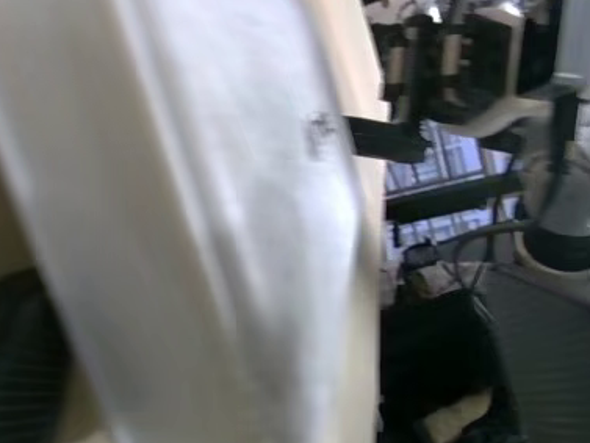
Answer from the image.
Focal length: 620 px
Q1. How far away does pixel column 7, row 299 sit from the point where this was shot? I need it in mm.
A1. 73

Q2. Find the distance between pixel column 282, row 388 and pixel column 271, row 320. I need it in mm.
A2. 10

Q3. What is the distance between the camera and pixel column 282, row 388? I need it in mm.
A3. 81

